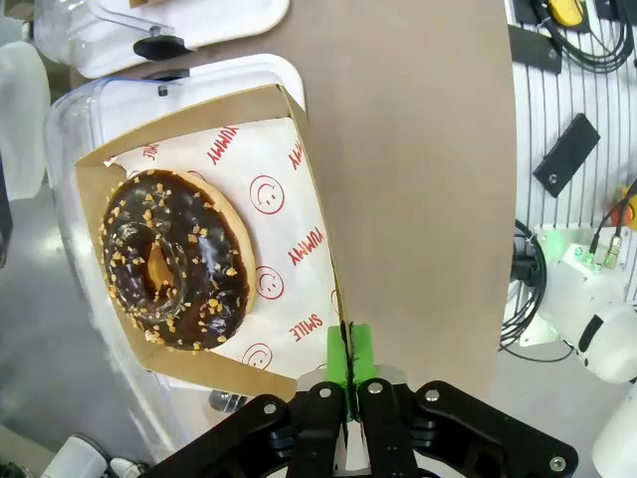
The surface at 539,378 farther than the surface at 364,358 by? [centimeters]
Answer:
114.5 cm
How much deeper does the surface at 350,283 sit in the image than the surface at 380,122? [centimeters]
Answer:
6.9 cm
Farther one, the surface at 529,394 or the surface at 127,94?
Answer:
the surface at 529,394
